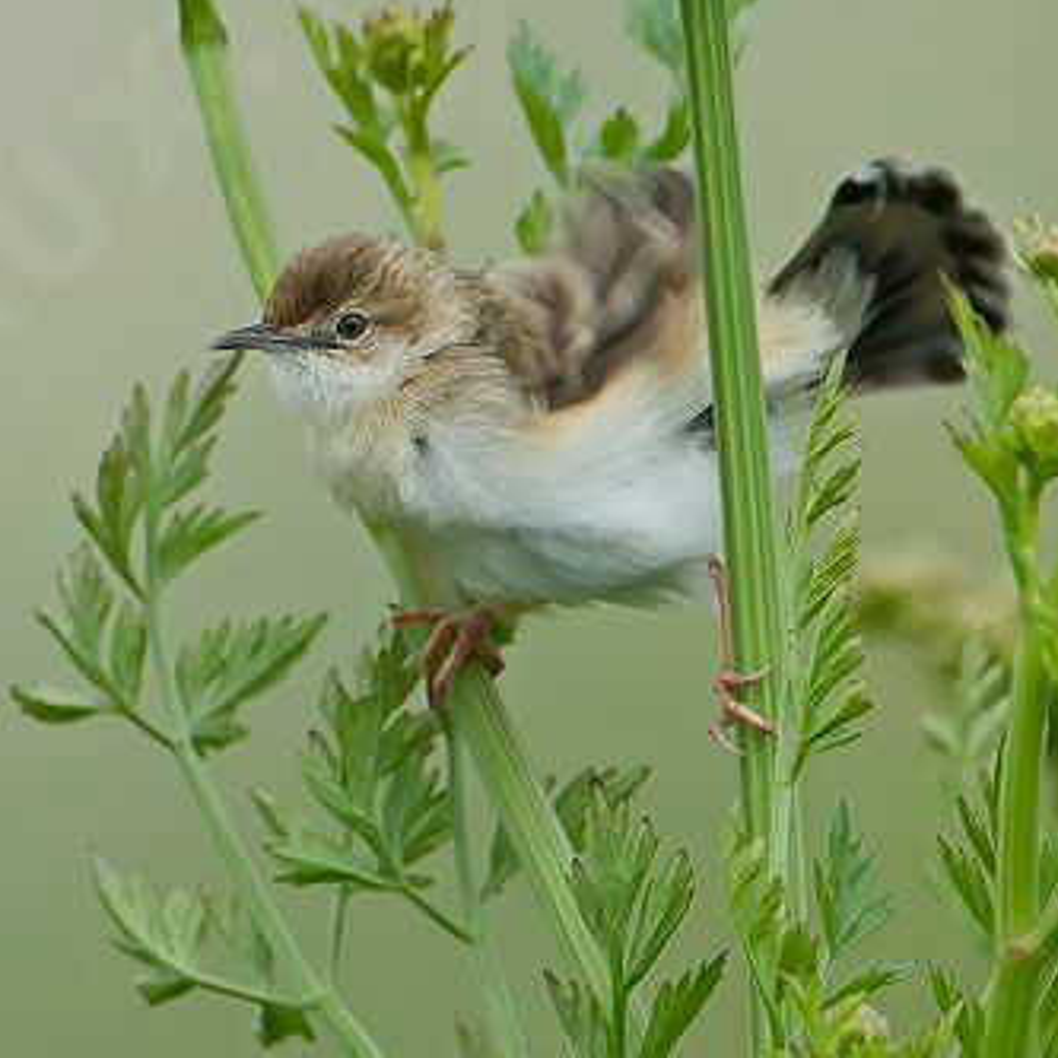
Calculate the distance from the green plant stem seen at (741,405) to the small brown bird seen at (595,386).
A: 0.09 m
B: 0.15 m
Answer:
B
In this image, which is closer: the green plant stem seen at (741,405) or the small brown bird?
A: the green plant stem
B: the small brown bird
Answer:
A
